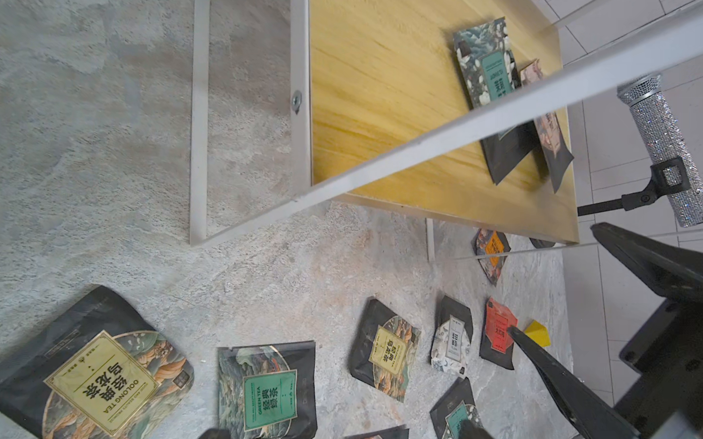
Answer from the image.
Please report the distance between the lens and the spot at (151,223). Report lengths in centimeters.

About 23.2 centimeters from the camera.

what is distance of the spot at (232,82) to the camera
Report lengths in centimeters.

The camera is 28.9 centimeters from the spot at (232,82).

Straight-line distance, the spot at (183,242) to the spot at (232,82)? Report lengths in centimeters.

Straight line: 13.4 centimeters.

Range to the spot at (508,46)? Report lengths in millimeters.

That's 243 millimeters.

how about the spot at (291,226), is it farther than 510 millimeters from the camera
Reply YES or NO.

NO

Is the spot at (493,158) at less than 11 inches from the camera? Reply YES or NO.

YES

